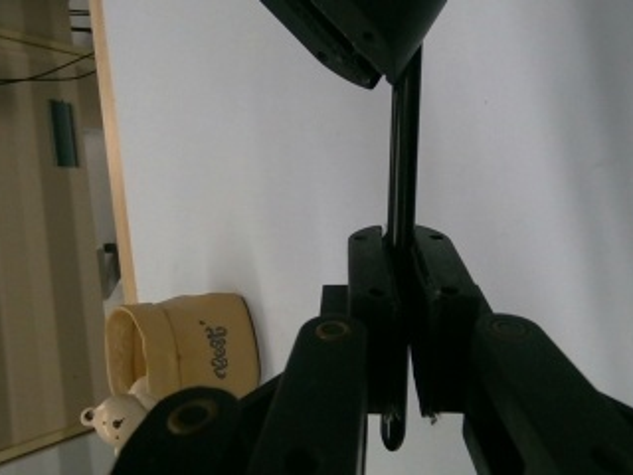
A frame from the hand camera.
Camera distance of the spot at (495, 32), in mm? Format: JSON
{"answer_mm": 171}
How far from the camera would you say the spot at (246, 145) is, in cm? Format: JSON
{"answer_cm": 30.3}
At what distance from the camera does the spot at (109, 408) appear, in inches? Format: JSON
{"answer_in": 9.6}
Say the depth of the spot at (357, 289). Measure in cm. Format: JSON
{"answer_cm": 8.1}
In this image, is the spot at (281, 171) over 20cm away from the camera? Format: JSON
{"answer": true}
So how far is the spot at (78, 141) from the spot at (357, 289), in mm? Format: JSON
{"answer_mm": 1619}
